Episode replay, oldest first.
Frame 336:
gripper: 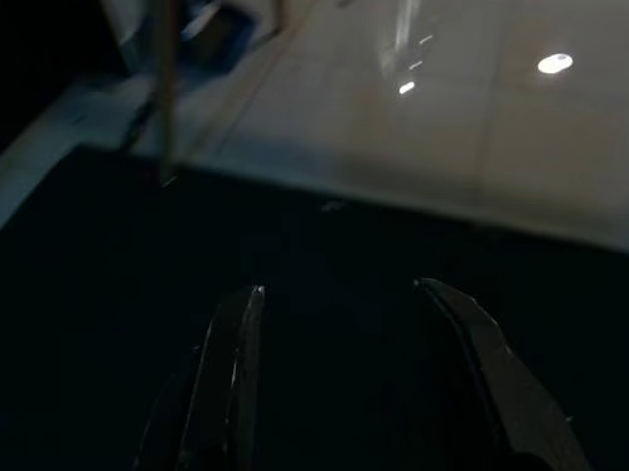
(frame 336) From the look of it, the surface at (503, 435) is 6.9 centimetres from the camera.
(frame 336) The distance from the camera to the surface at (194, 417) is 7.2 centimetres.
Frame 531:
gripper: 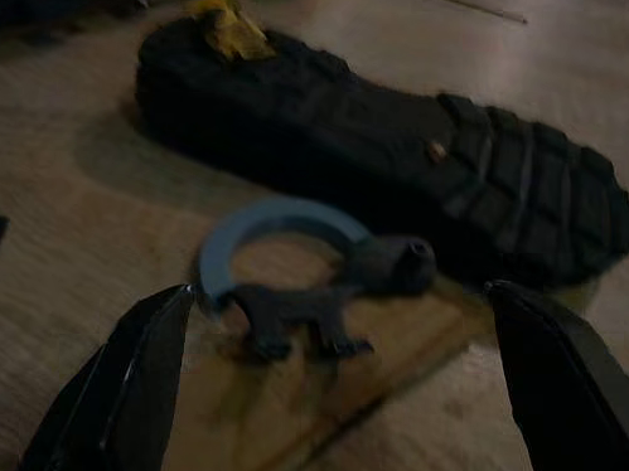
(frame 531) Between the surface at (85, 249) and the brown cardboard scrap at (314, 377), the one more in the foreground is the brown cardboard scrap at (314, 377).
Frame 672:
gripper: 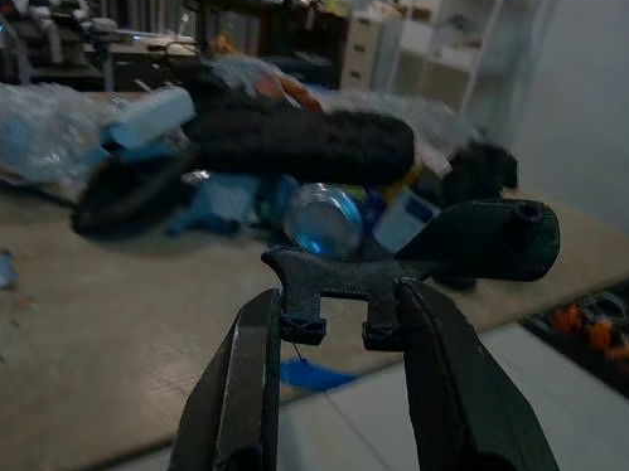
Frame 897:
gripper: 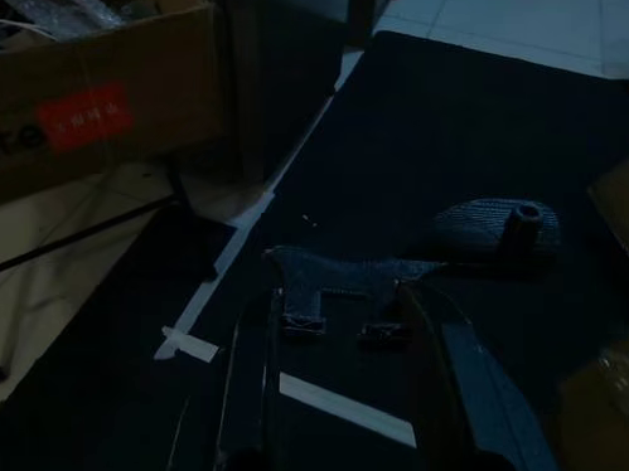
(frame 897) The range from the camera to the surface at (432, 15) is 168.9 centimetres.
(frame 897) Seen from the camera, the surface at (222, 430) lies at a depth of 7.0 centimetres.
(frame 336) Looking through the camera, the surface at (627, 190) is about 98.9 centimetres away.
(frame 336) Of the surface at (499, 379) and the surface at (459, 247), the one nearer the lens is the surface at (499, 379).
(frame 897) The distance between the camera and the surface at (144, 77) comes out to 55.6 centimetres.
